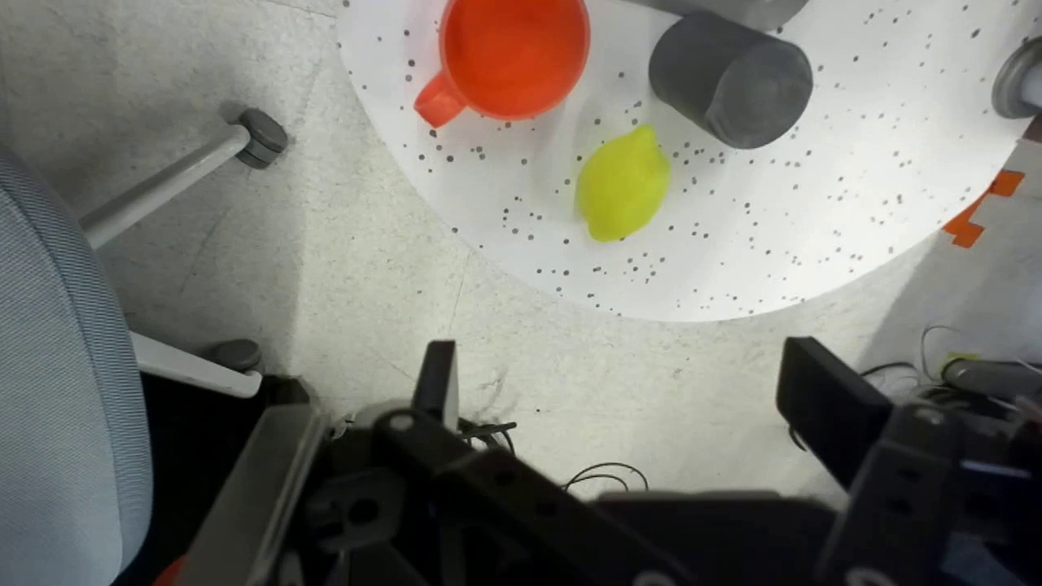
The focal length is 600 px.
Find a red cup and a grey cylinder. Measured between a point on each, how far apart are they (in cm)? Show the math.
Red cup: pixel (514, 58), depth ≈ 23.8 cm
Grey cylinder: pixel (724, 79), depth ≈ 22.3 cm
Difference in the image plane ≈ 8.0 cm
Depth difference = 23.8 - 22.3 = 1.5 cm
Distance = sqrt(difference in the image plane^2 + depth difference^2) = sqrt(8.0^2 + 1.5^2) = 8.1 cm
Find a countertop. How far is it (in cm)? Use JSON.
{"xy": [765, 264], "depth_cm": 35.0}
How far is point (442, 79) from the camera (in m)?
0.243
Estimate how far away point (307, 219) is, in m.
0.818
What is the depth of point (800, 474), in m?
1.372
